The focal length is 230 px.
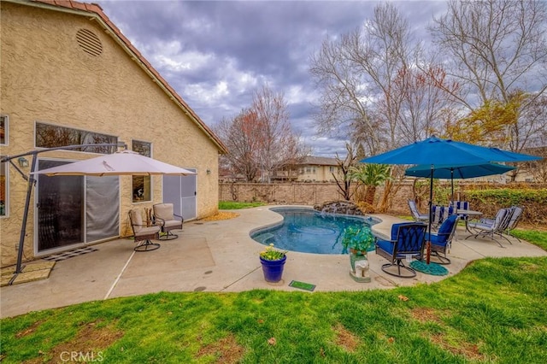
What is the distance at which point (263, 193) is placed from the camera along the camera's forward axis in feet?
62.8

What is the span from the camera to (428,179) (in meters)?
12.2

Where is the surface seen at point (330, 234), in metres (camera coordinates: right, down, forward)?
(2.35, 2.18, 9.34)

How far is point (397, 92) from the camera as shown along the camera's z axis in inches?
523

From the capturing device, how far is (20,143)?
514 cm

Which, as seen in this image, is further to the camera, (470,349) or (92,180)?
(92,180)

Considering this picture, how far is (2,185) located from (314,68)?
1484 centimetres

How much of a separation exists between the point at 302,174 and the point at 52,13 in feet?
120

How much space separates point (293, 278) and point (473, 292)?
3056 mm

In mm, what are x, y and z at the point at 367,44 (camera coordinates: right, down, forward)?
(5650, -8258, 13492)

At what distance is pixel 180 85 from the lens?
1730 centimetres

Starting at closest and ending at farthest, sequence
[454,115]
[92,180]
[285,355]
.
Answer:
[285,355]
[92,180]
[454,115]

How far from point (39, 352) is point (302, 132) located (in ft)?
81.5

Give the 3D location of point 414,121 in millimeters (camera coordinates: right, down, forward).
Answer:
(8193, -3490, 13062)

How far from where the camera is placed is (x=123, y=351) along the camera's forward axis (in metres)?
2.52

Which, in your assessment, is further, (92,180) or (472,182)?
(472,182)

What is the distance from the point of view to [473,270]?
4.77 meters

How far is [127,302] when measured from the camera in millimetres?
3535

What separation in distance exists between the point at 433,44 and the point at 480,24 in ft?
7.91

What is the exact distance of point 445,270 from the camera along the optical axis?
4789mm

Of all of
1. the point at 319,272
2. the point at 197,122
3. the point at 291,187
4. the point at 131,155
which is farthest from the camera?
the point at 291,187

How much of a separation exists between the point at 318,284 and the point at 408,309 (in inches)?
56.0

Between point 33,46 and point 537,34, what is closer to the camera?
point 33,46
